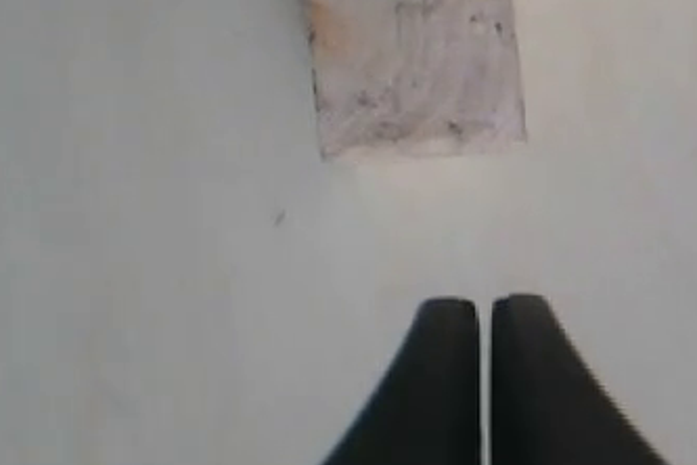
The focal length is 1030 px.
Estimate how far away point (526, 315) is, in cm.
11.0
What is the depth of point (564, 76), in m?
0.229
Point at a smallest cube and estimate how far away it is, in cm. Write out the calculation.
Location: (417, 65)
Endpoints: (313, 59), (516, 39)
Apparent size = √((516 - 313)² + (59 - 39)²) = 204 px
Physical size ≈ 3.8 cm
Depth = focal length · physical size / apparent size = 1030 · 3.8 / 204 = 19.2 cm
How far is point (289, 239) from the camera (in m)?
0.227
